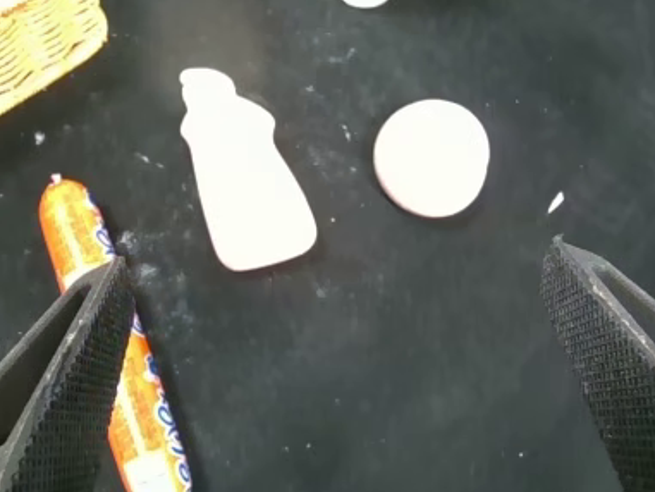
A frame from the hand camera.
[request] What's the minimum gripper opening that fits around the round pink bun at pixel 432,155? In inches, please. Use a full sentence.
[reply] Width-wise, the round pink bun at pixel 432,155 comes in at 3in.
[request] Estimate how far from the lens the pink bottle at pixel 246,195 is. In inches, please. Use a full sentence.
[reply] In camera coordinates, the pink bottle at pixel 246,195 has a depth of 11in.
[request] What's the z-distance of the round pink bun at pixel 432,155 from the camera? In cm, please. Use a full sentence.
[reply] In camera coordinates, the round pink bun at pixel 432,155 has a depth of 32cm.
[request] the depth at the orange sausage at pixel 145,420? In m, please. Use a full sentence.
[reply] The orange sausage at pixel 145,420 has a depth from the camera of 0.24m.
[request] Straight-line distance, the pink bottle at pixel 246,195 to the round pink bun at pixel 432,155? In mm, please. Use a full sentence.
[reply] The estimated distance from the round pink bun at pixel 432,155 to the pink bottle at pixel 246,195 is 112mm.
